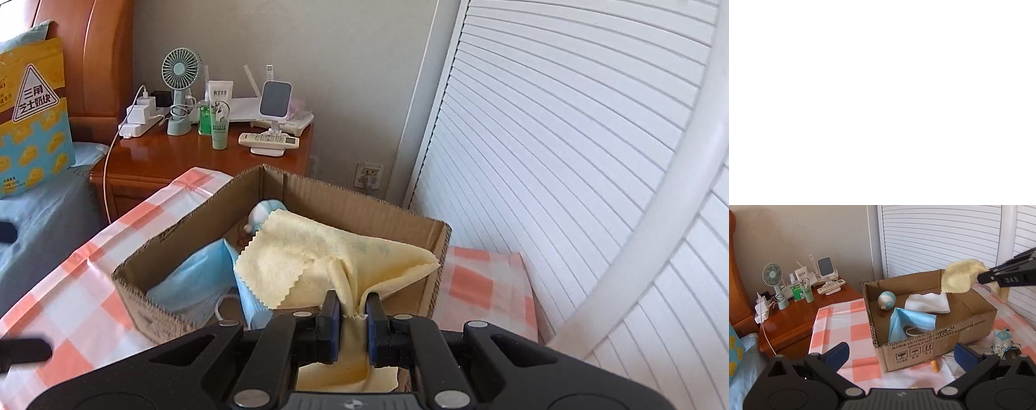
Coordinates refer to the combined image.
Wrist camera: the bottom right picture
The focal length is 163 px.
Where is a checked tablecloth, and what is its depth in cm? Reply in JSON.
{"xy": [833, 333], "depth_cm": 37.2}
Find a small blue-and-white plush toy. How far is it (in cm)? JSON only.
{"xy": [887, 300], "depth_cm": 39.3}
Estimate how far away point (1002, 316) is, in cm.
37.9
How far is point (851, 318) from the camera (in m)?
0.42
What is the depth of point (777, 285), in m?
0.55
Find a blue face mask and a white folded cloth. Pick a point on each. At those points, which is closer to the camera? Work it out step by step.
Blue face mask: pixel (909, 322), depth ~ 33.7 cm
White folded cloth: pixel (927, 303), depth ~ 41.0 cm
Comparison: 33.7 < 41.0
Closer to the camera: blue face mask
